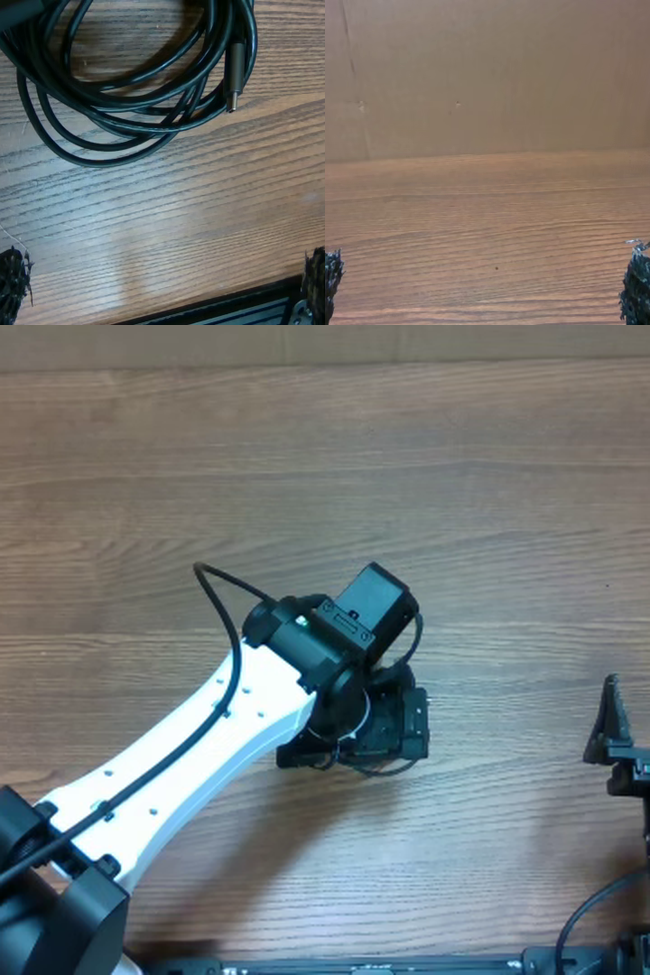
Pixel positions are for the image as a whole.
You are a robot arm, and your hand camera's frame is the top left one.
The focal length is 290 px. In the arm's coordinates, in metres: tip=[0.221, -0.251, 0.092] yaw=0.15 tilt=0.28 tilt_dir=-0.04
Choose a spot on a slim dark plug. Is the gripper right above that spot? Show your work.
Slim dark plug: at (235, 81)
Where the gripper would land: (124, 142)
Offset right in the image ≈ 0.042 m
Offset up in the image ≈ 0.046 m
Image right, in the arm's axes = (cos(yaw), sin(yaw)) = (cos(0.15), sin(0.15)) = (0.989, 0.149)
Image up, in the arm's axes = (-sin(yaw), cos(yaw)) = (-0.149, 0.989)
Move = offset right × image right + offset up × image up = 0.042 × (0.989, 0.149) + 0.046 × (-0.149, 0.989) = (0.035, 0.052) m
Target = tip + move = (0.221, -0.251) + (0.035, 0.052) = (0.256, -0.199) m
Distance to move = √(0.035² + 0.052²) = 0.063 m
Lined up (within 0.02 m)? 0.063 ≥ 0.02, so no
